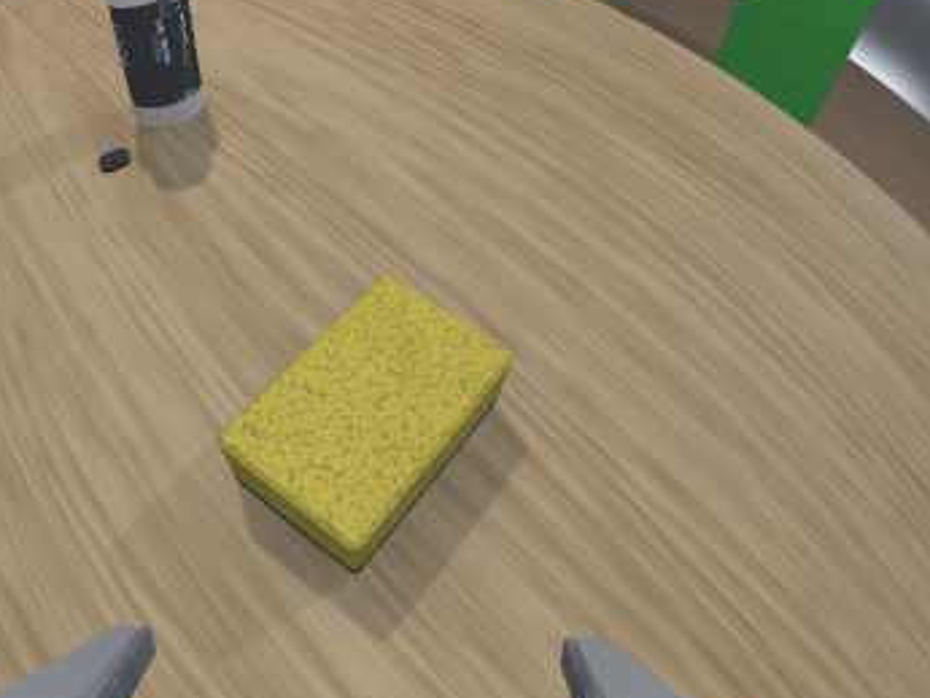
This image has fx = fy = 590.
Quick one: lateral offset from the jaws to the bottle?
Options: left: 13.2 centimeters | right: 13.2 centimeters
left: 13.2 centimeters

Operator question: how far should I jog the arm left/right and up/down to center on the key?
Options: left: 16.9 centimeters, up: 13.3 centimeters | left: 16.9 centimeters, down: 13.3 centimeters | right: 16.9 centimeters, down: 13.3 centimeters | right: 16.9 centimeters, up: 13.3 centimeters
left: 16.9 centimeters, up: 13.3 centimeters

How big is the gap between the gripper tips and the sponge @ 365,419?
Options: 16.4 centimeters | 3.8 centimeters | 6.1 centimeters | 10.0 centimeters
10.0 centimeters

What is the fingertip distance to the spot at 276,691?
Options: 3.8 centimeters | 9.8 centimeters | 6.1 centimeters | 15.7 centimeters
9.8 centimeters

Before grasping, in my camera's picture, do I need to go up or down to point straight at the bottle?
Options: down | up
up

